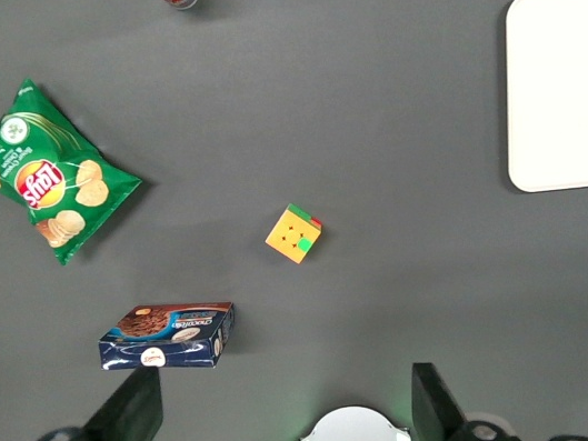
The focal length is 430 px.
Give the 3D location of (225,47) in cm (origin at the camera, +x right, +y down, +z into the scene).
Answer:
(-9.1, -22.9, 57.7)

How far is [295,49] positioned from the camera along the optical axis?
1.885 ft

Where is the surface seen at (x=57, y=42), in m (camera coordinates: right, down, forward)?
(-0.316, -0.238, 0.593)

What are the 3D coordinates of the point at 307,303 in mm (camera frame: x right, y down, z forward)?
(21, 131, 672)

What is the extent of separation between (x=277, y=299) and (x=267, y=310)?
0.98 inches

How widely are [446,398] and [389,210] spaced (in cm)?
52.6

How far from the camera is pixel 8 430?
0.758m

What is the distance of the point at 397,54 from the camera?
1.856 feet

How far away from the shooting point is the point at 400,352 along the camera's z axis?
2.213 feet

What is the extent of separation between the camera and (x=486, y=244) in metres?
0.629

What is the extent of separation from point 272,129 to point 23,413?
644 millimetres

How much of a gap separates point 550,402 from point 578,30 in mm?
562

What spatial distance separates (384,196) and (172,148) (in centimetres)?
31.5

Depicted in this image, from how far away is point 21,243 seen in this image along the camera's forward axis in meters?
0.683

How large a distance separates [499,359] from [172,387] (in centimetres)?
53.4

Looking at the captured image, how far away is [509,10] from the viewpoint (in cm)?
54.3

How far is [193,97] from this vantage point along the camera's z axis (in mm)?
615

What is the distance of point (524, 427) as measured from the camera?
0.688 m
